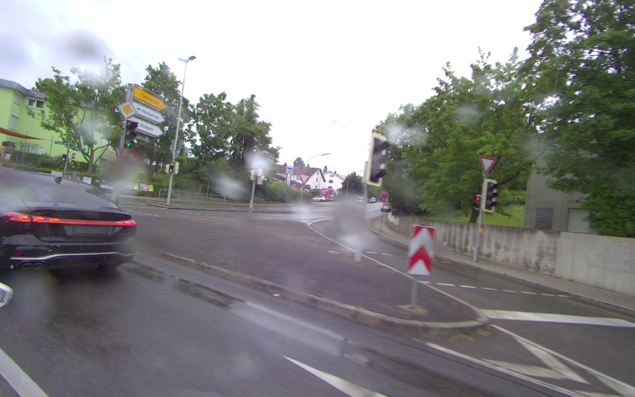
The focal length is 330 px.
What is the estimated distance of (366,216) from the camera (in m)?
8.98

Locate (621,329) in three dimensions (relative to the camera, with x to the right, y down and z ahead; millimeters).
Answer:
(6059, 2343, 6541)

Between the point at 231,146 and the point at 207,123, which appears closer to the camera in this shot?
the point at 207,123

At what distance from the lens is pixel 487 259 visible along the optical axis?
619 inches

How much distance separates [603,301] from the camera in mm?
9291

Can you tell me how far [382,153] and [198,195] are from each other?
37.2m

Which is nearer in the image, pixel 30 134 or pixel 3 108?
pixel 3 108

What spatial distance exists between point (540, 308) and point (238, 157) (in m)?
48.3

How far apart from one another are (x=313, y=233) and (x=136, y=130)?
8.73 m

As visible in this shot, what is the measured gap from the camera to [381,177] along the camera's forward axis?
29.1ft

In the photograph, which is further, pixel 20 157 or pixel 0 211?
pixel 20 157

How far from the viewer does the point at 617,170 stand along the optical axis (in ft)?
38.9

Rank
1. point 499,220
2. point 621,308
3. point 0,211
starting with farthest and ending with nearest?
point 499,220 → point 621,308 → point 0,211

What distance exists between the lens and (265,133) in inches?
1782

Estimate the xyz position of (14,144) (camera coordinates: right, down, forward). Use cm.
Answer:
(-3961, -791, 4247)

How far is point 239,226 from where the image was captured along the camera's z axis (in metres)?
15.2

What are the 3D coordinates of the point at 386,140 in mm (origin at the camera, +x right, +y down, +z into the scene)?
(1846, -1770, 8965)

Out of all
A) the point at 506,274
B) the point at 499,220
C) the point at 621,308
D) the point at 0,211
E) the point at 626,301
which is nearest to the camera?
the point at 0,211

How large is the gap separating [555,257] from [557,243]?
1.76ft

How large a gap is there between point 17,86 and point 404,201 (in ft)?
166

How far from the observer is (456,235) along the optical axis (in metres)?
18.1

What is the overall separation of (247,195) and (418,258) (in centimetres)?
4753

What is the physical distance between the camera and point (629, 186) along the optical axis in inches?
446
